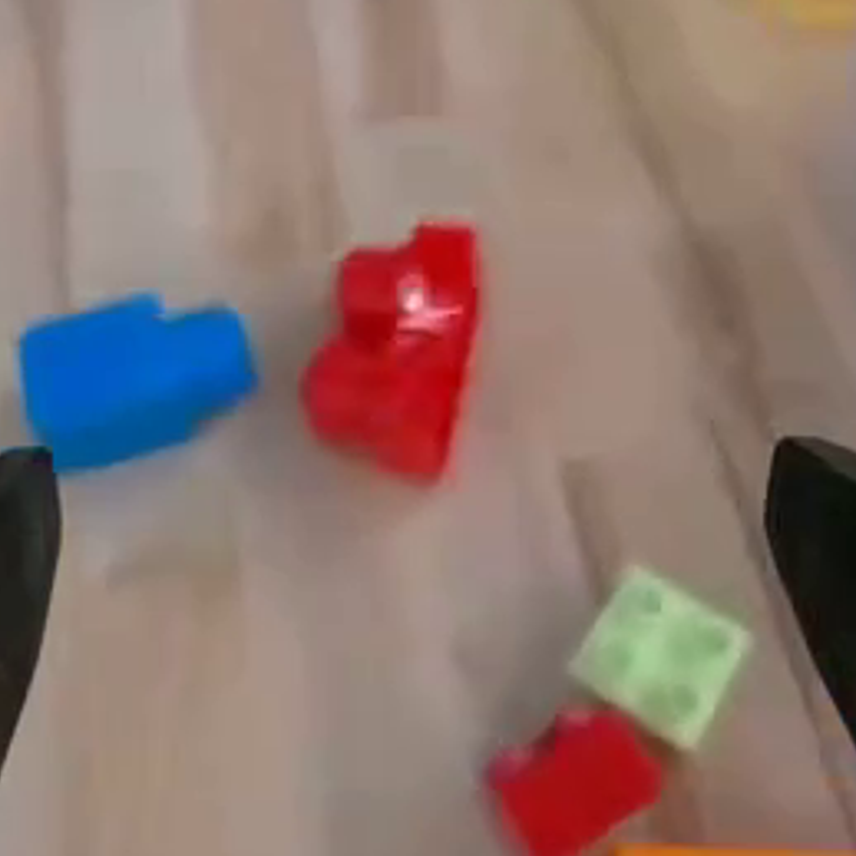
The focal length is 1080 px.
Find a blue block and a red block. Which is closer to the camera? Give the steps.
Blue block: at (133, 371), depth: about 27.6 cm
Red block: at (576, 778), depth: about 22.1 cm
Comparison: 22.1 < 27.6
Closer to the camera: red block
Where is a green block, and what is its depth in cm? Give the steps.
Position in the image: (662, 652)
Opposite edges: (600, 620), (725, 695)
Apparent span = sqrt((725 - 600)^2 + (695 - 620)^2) = 146 px
Physical span: about 3.1 cm
Distance from the camera = focal length * physical span / apparent span = 1080 * 3.1 / 146 = 22.9 cm
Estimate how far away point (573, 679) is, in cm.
24.7
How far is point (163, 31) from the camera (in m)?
0.383
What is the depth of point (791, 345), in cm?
30.7
